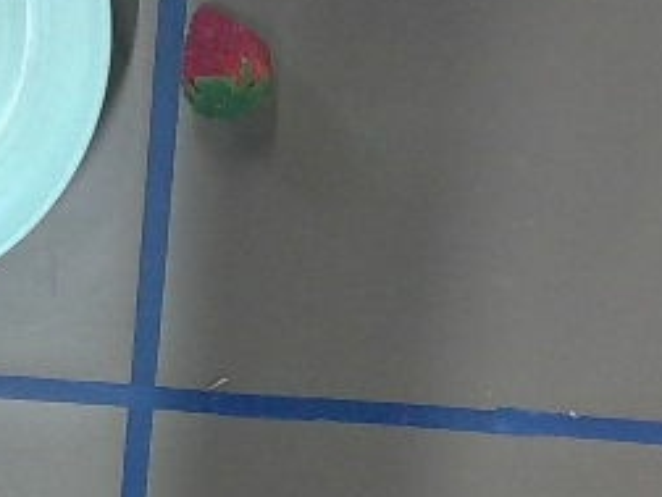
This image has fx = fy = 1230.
(1) Would the gripper, opening to 6 cm, be wide enough for the strawberry at (229, 59)?
Solution: Yes.
(2) Please say which way the strawberry at (229, 59) must be moved horizontally for it to be centred in this photo.
Solution: Right.
